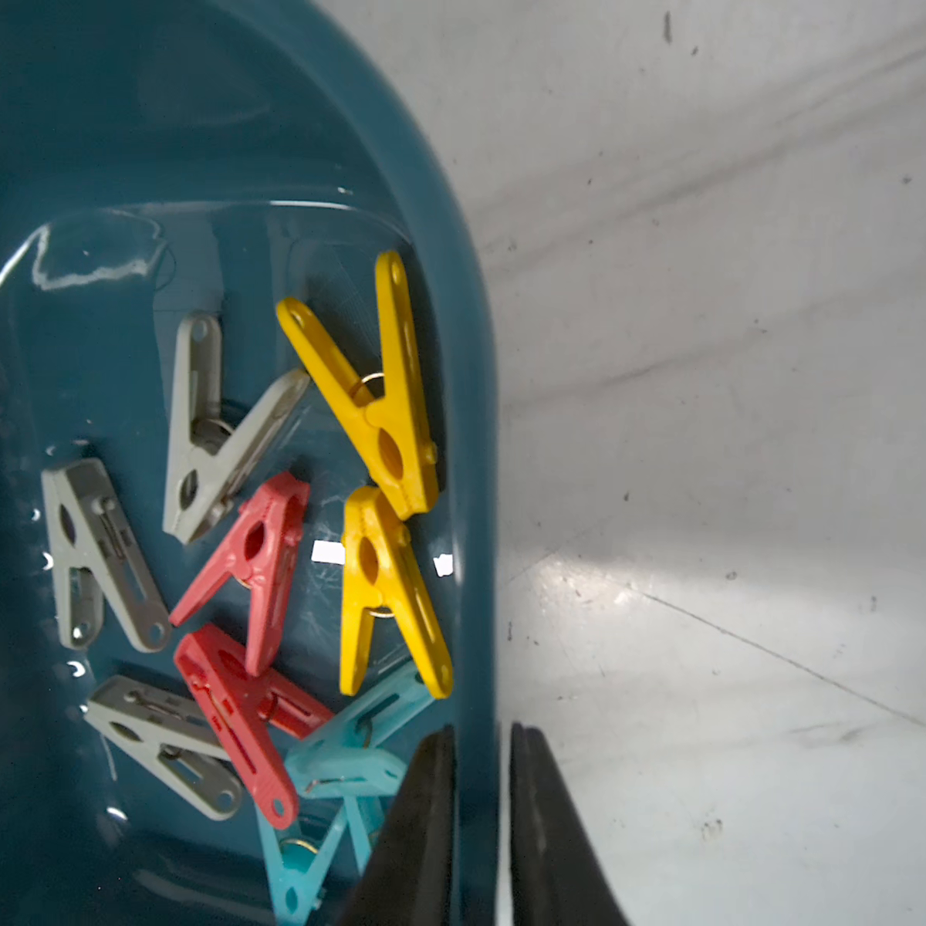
<question>Horizontally in the camera view, the space between the yellow clothespin at (x=386, y=426) and the red clothespin at (x=241, y=699) lies on which side of the red clothespin at (x=241, y=699), right or left?</question>
<answer>right</answer>
<question>If the picture loses rows of pixels from its top, does the yellow clothespin at (x=386, y=426) outlast the red clothespin at (x=241, y=699)?</question>
<answer>no</answer>
<question>If the red clothespin at (x=241, y=699) were pushed sideways until it fit snugly against the yellow clothespin at (x=386, y=426), which way would it travel in the photo, right or left?</question>
<answer>right</answer>
